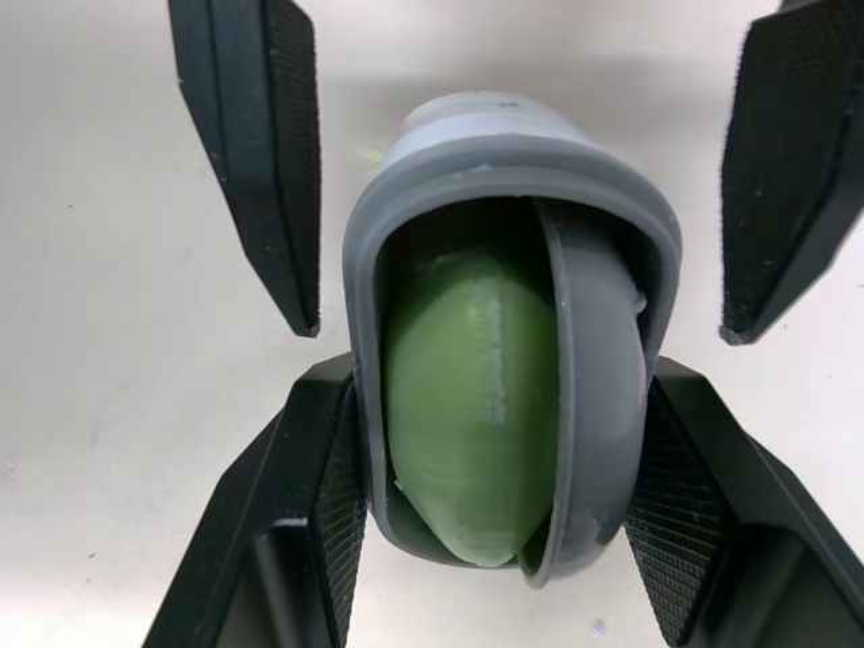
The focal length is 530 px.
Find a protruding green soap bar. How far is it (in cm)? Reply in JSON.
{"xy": [474, 404], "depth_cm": 5.9}
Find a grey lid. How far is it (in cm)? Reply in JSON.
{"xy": [594, 378], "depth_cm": 5.7}
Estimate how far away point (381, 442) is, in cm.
7.0
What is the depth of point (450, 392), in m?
0.06
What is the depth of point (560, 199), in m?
0.06
